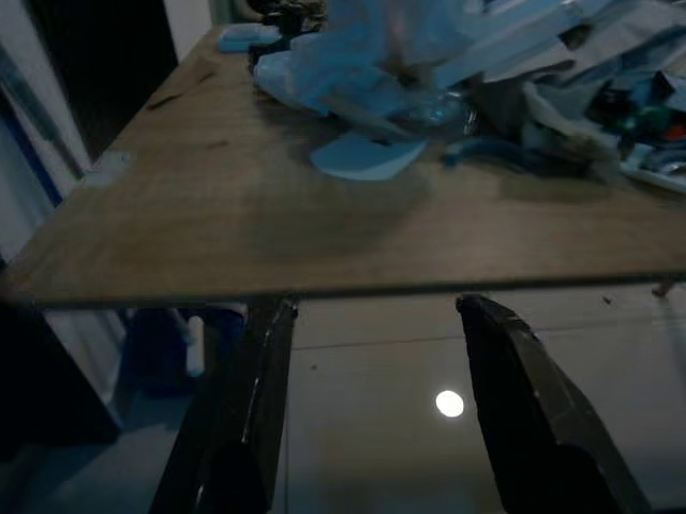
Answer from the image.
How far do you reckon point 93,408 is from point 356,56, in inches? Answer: 35.5 inches
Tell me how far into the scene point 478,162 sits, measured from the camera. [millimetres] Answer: 321 millimetres
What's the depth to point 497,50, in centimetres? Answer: 33.2 centimetres
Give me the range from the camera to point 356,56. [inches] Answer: 13.7 inches
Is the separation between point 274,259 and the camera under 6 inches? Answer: No
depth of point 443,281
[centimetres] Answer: 22.4 centimetres
